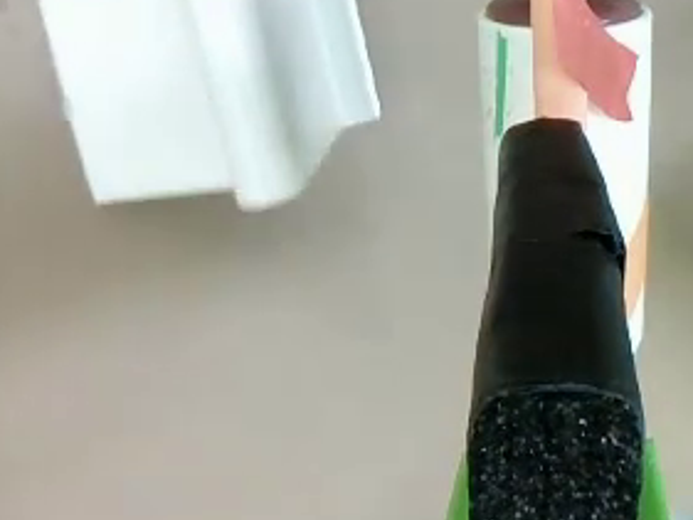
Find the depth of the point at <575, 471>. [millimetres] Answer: The depth is 94 millimetres.
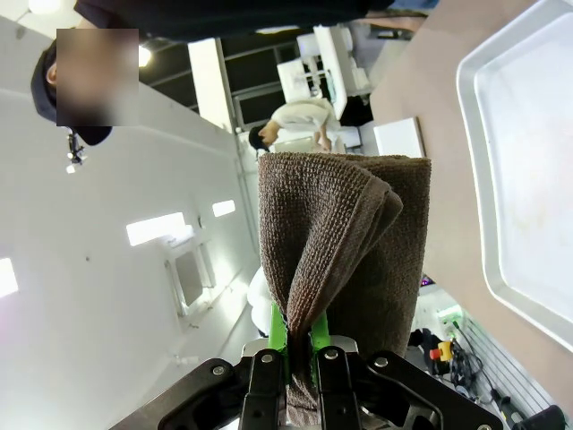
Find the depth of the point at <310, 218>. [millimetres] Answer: The depth is 129 millimetres.
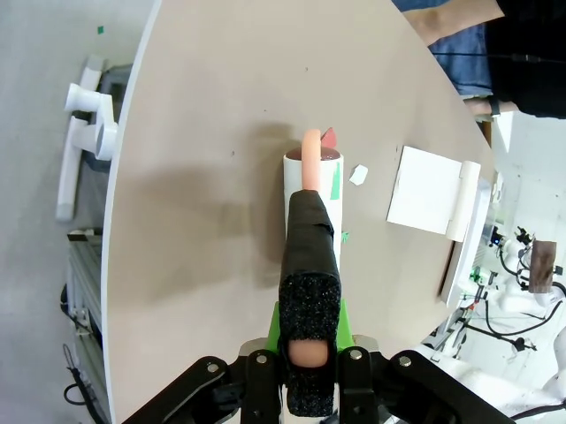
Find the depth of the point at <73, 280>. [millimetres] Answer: The depth is 792 millimetres.
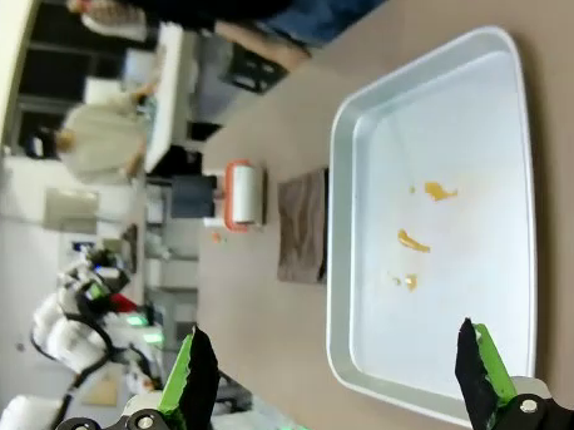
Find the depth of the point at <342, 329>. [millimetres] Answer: The depth is 554 millimetres.
